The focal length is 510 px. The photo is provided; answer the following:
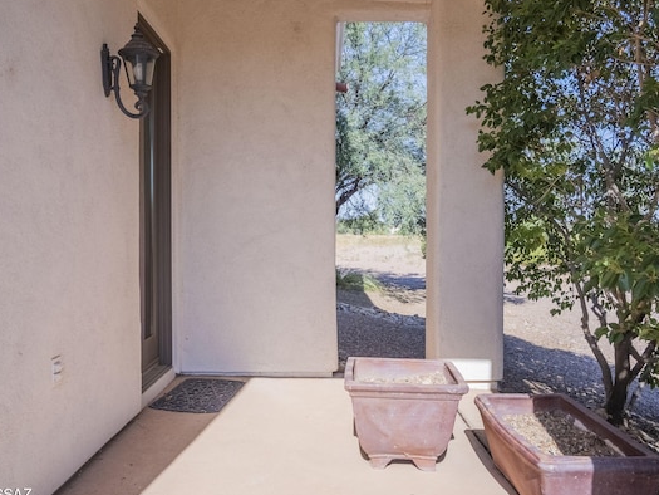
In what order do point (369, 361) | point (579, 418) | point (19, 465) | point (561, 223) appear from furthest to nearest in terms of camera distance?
1. point (561, 223)
2. point (369, 361)
3. point (579, 418)
4. point (19, 465)

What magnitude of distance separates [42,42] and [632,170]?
3.60 meters

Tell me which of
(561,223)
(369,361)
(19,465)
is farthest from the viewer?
(561,223)

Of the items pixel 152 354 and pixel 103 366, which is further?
pixel 152 354

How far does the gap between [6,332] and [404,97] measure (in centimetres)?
823

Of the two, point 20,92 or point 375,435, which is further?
point 375,435

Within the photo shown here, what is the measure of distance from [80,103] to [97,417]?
1.57 m

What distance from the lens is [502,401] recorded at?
2584mm

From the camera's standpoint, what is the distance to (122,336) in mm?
2902

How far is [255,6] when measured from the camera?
408 centimetres

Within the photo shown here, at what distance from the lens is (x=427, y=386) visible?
2395 millimetres

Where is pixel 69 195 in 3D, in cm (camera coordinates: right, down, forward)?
(-120, -24, 233)

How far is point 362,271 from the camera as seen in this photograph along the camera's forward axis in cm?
1312

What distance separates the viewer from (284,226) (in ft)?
13.5

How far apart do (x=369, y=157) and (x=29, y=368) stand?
709 centimetres

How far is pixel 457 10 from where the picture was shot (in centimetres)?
381

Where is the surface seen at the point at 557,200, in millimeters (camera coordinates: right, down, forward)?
(1598, -329, 3577)

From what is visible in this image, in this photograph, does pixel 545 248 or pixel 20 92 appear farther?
pixel 545 248

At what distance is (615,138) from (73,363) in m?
3.55

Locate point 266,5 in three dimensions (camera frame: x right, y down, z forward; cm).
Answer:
(-50, -194, 408)

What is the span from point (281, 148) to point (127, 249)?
63.6 inches

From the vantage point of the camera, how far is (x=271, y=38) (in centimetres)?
410

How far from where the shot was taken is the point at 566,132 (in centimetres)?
348
